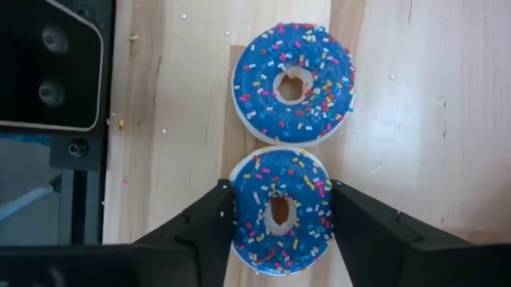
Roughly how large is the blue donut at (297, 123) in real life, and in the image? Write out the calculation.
Actual span ≈ 4.6 cm
Edges: (290, 145), (296, 23)
Span in the image = √((296 - 290)² + (145 - 23)²) = 122 px
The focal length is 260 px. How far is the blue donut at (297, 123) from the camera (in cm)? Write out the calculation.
Distance = focal length · actual span / span in the image = 260 · 4.6 / 122 = 9.8 cm
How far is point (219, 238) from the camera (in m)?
0.078
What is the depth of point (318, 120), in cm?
9.7
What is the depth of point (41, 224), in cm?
11.8
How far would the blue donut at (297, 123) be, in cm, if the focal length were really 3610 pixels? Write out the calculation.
Distance = focal length · actual span / span in the image = 3610 · 4.6 / 122 = 136.1 cm
